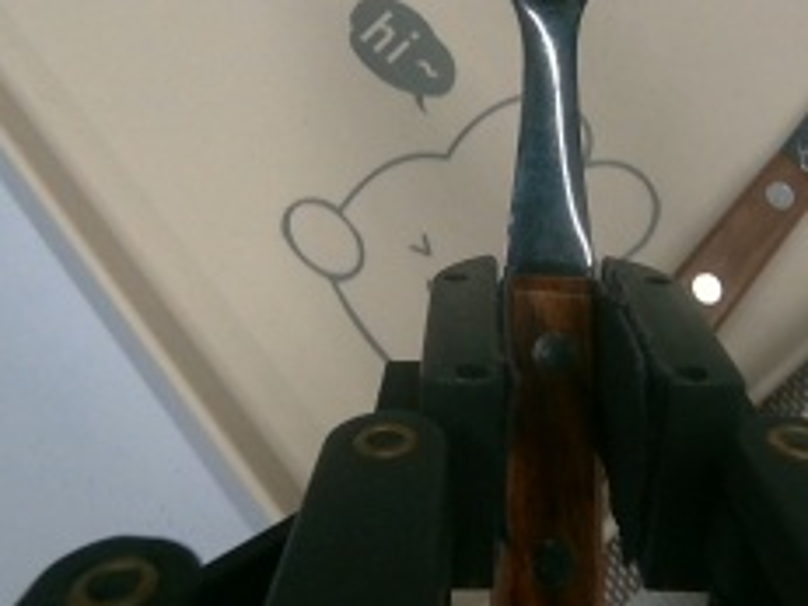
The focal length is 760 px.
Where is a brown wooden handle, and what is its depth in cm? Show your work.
Position in the image: (743, 239)
Opposite edges: (723, 218), (772, 257)
Apparent size = √((772 - 723)² + (257 - 218)²) = 63 px
Actual size ≈ 1.3 cm
Depth = focal length × actual size / apparent size = 760 × 1.3 / 63 = 15.7 cm
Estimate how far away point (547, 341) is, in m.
0.092
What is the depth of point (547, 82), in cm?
9.8
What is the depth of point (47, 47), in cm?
18.1
